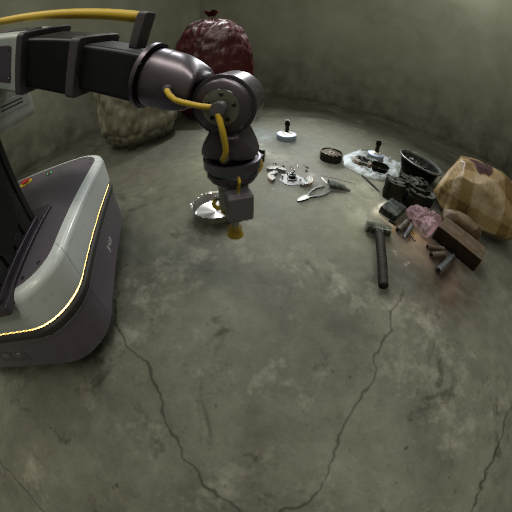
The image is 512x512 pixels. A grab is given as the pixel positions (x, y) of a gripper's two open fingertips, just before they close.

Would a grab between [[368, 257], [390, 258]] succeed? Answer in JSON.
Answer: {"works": true}

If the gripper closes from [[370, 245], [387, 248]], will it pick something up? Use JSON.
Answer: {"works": true}

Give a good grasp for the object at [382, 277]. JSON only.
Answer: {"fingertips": [[370, 250], [388, 252]]}

